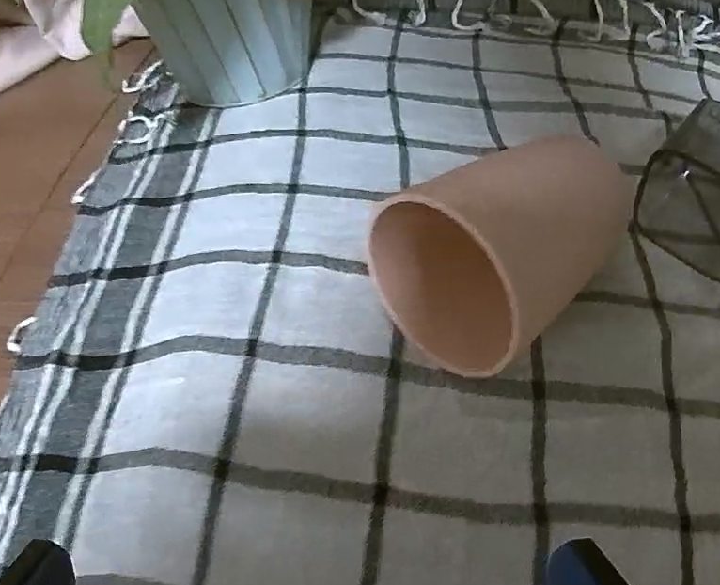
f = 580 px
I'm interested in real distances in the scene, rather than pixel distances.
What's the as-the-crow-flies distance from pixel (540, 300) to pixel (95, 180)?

27.9 cm

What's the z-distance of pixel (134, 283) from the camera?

27.1 cm

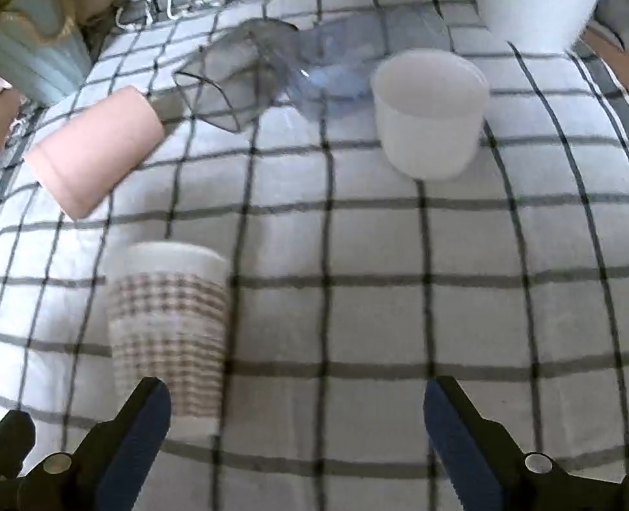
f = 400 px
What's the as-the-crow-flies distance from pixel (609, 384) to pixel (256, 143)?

28.5 cm

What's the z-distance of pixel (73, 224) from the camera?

29.4 cm

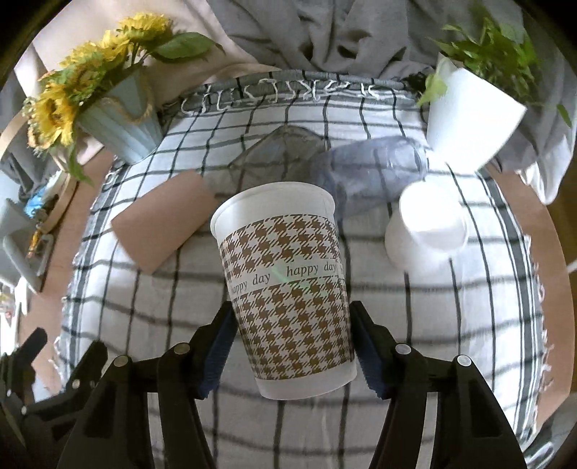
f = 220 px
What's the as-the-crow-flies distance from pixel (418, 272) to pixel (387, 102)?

31.3 cm

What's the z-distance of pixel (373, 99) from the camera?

31.2 cm

